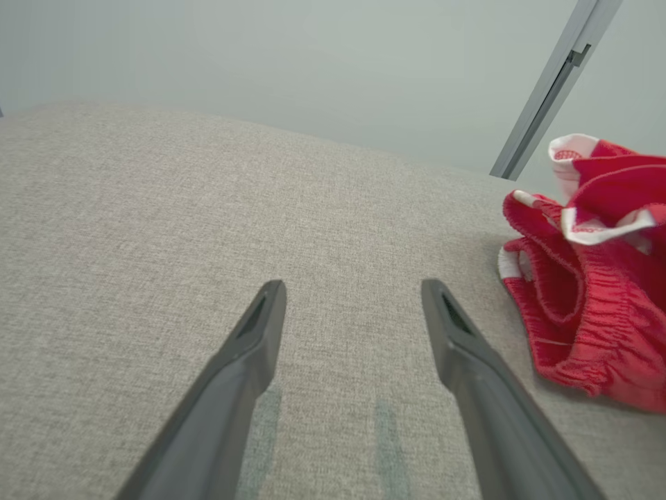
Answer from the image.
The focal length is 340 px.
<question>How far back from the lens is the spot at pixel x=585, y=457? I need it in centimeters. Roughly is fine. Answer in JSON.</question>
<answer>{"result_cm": 14}</answer>
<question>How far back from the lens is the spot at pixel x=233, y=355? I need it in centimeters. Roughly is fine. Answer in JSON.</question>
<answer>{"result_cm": 8}</answer>
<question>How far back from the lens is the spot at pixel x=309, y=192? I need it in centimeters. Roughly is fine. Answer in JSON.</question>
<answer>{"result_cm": 26}</answer>
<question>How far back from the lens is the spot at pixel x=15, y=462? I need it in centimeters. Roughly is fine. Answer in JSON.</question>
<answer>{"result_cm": 11}</answer>
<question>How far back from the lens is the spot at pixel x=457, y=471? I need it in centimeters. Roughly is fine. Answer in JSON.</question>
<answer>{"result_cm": 13}</answer>
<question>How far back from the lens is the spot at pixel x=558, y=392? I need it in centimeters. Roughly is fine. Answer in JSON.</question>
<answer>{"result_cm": 16}</answer>
